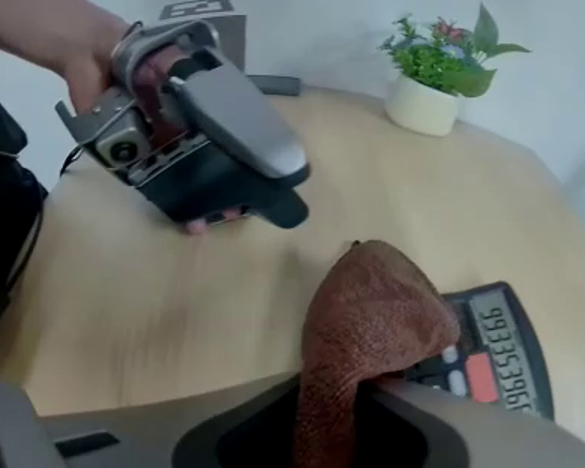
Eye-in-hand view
Need depth of point column 489, row 215 from the camera. [inches] Tell me briefly.

Roughly 8.8 inches.

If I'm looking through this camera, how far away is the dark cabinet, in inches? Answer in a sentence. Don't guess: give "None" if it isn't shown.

None

What is the true 3D distance from point column 390, row 350 to point column 152, row 266, in inches? Answer in a sentence.

I'd say 6.8 inches.

Give a pixel on the calculator, and its distance along the optical axis in inches. Don't guess: give "None" if it isn't shown.

column 500, row 351, 3.6 inches

Looking at this photo, what's the depth of the cloth, in inches? Tell me briefly. Don't guess: give "None" if it isn't shown.

Estimated at 3.4 inches.

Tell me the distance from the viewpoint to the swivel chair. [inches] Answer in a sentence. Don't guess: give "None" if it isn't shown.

None

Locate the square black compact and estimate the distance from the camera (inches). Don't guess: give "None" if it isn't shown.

None

